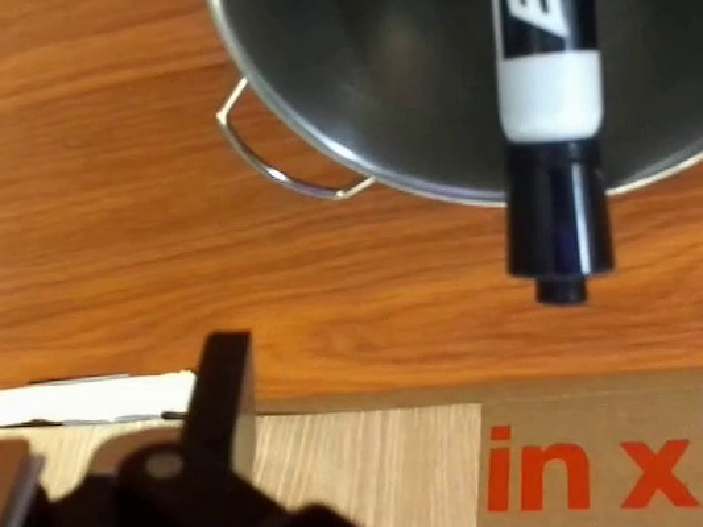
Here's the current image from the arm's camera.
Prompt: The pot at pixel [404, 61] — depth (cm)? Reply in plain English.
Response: About 18.9 centimetres.

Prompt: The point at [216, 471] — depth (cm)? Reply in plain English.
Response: About 11.3 centimetres.

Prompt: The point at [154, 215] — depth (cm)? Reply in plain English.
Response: About 30.0 centimetres.

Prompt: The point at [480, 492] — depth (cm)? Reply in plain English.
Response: About 32.3 centimetres.

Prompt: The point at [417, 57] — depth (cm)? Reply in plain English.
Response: About 19.0 centimetres.

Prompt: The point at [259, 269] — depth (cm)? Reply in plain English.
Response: About 31.2 centimetres.

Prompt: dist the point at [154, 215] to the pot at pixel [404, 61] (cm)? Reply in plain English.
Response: About 13.5 centimetres.

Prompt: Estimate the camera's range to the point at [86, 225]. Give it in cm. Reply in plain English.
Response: Close to 30.9 centimetres.

